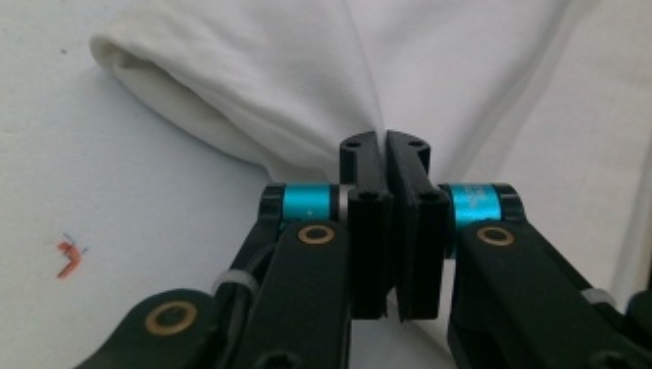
The scene depth at point (x=52, y=53) is 17.2 cm.
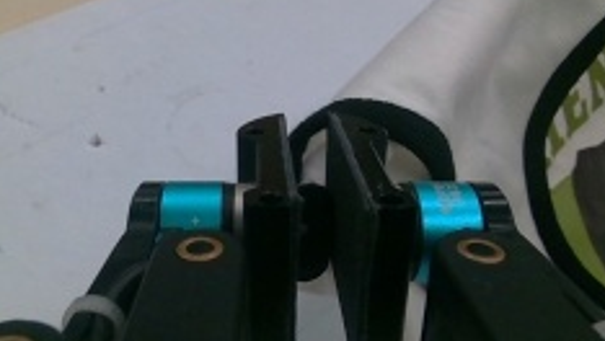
The scene depth at point (x=16, y=210) is 20.0 cm.
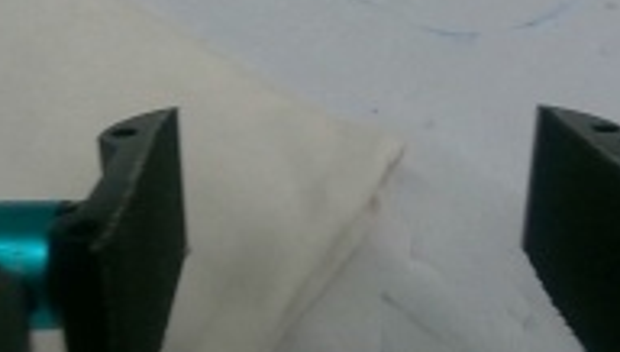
The scene depth at point (x=460, y=198) is 14.8 cm.
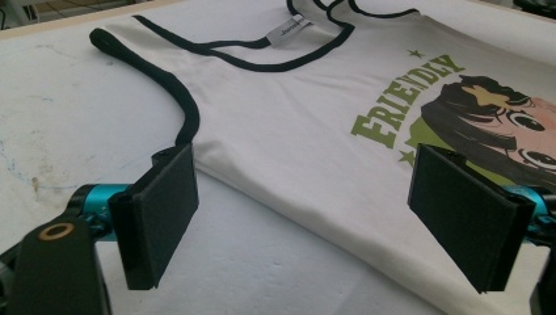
The scene depth at point (x=269, y=113) is 20.1 cm.
